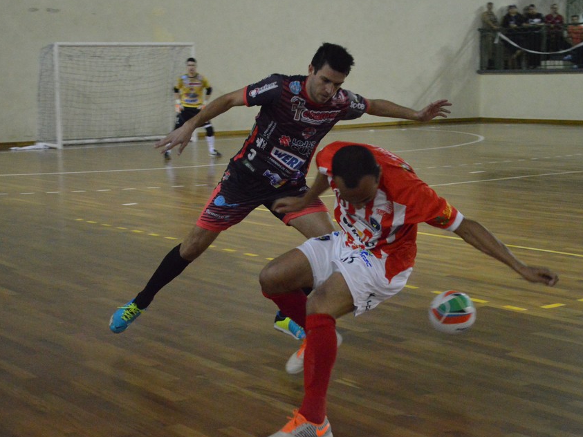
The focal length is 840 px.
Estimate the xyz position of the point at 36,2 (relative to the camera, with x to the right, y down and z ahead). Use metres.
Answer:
(-5.50, -4.67, 18.10)

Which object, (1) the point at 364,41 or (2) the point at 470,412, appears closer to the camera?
(2) the point at 470,412

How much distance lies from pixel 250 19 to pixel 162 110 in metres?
3.40

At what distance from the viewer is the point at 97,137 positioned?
19.4m

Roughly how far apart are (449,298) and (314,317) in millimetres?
905

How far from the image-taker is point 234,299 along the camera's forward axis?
5.49 meters

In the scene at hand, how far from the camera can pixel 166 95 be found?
66.5ft

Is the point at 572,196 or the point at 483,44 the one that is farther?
the point at 483,44

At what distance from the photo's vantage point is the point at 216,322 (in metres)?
4.93

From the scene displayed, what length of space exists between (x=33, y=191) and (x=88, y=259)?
4.81 m

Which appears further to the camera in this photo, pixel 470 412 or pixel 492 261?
pixel 492 261

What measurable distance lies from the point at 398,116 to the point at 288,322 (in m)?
1.39

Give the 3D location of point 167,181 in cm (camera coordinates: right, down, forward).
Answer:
(-179, -54, 1215)

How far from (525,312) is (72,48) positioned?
1550cm

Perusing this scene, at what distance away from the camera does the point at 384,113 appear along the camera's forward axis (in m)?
4.92

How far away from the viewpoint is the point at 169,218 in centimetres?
887

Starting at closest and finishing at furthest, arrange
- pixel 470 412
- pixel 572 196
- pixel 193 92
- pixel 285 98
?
pixel 470 412 < pixel 285 98 < pixel 572 196 < pixel 193 92

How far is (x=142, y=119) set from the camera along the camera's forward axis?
2001 centimetres

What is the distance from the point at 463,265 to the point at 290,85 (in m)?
2.57

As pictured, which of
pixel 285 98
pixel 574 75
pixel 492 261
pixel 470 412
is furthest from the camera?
pixel 574 75

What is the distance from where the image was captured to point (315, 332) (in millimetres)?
3320

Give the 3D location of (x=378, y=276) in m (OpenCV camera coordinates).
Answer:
(0.37, 0.25, 3.55)

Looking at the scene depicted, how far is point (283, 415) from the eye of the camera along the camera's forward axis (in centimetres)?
351
